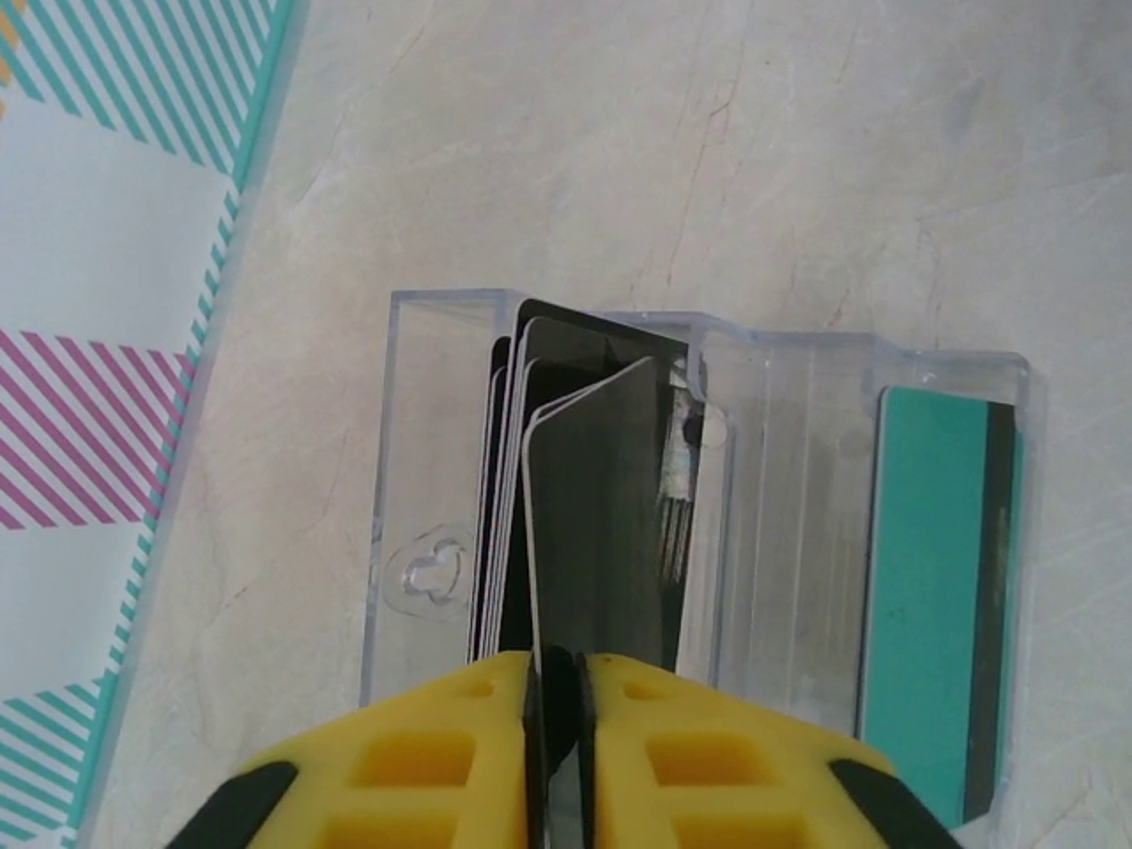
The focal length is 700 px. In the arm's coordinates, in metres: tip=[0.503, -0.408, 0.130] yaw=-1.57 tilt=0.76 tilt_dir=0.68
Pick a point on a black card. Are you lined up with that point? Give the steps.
Black card: at (602, 515)
Spot straight below the gripper: (634, 656)
Error right in the picture ≈ 0.000 m
Error up in the picture ≈ 0.023 m
Picture right, in the arm's axes = (cos(yaw), sin(yaw)) = (cos(-1.57), sin(-1.57)) = (0.001, -1.000)
Picture up, in the arm's axes = (-sin(yaw), cos(yaw)) = (1.000, 0.001)
Move = error right · picture right + error up · picture up = 0.000 · (0.001, -1.000) + 0.023 · (1.000, 0.001) = (0.023, 0.000) m
New position = tip + move = (0.503, -0.408) + (0.023, 0.000) = (0.526, -0.408) m
Length of the move = √(0.023² + 0.000²) = 0.023 m
Lined up (within 0.02 m)? 0.023 ≥ 0.02, so no
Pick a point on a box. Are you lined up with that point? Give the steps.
Box: at (425, 460)
Spot straight below the gripper: (634, 656)
Error right in the picture ≈ -0.114 m
Error up in the picture ≈ 0.039 m
Picture right, in the arm's axes = (cos(yaw), sin(yaw)) = (cos(-1.57), sin(-1.57)) = (0.001, -1.000)
Picture up, in the arm's axes = (-sin(yaw), cos(yaw)) = (1.000, 0.001)
Move = error right · picture right + error up · picture up = -0.114 · (0.001, -1.000) + 0.039 · (1.000, 0.001) = (0.039, 0.114) m
New position = tip + move = (0.503, -0.408) + (0.039, 0.114) = (0.542, -0.294) m
Length of the move = √(0.039² + 0.114²) = 0.120 m
Lined up (within 0.02 m)? 0.120 ≥ 0.02, so no
